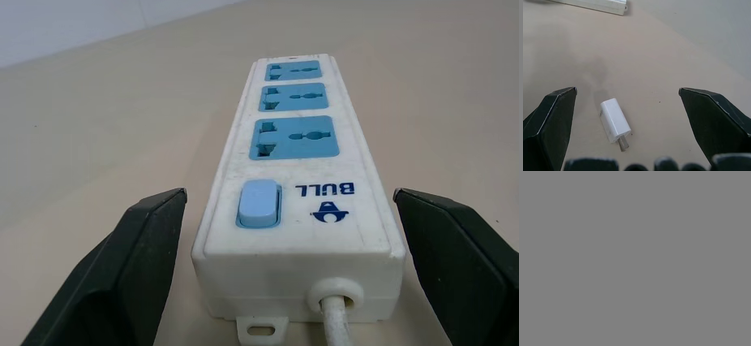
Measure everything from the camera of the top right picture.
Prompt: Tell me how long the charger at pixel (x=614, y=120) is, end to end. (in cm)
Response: Probably 6.7 centimeters.

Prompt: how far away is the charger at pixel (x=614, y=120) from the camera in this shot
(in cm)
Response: It's about 21.0 centimeters away.

